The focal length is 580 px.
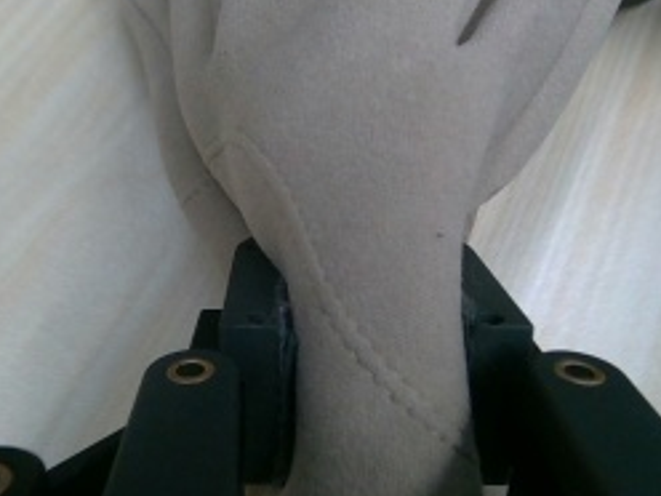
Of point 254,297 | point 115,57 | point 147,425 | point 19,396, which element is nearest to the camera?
point 147,425

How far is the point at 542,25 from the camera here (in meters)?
0.105

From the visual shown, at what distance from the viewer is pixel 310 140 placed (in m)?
0.089

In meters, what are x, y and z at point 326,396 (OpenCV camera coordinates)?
(-0.001, 0.020, 0.079)

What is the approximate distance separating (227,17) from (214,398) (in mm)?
68

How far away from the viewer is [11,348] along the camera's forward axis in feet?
0.441

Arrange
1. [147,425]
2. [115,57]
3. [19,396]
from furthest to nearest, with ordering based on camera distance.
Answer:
[115,57], [19,396], [147,425]

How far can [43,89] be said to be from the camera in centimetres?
15.5

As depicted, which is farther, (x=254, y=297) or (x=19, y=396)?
(x=19, y=396)

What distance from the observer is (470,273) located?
0.312 ft

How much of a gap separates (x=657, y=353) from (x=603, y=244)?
32 mm

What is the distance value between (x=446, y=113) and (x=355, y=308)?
0.035 metres

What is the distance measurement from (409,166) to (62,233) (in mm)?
98

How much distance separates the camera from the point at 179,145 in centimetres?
14.9

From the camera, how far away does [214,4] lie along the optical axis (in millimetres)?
116

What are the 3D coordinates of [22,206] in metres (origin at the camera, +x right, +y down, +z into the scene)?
(-0.080, -0.011, 0.145)

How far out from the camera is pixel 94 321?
0.457 feet

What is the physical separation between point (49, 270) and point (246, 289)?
0.261 feet

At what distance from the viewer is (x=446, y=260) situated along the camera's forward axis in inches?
3.35

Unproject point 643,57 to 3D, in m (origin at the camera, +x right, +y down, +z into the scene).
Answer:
(0.100, -0.061, 0.189)

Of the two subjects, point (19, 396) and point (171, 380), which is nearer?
point (171, 380)

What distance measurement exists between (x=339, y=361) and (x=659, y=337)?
119 millimetres
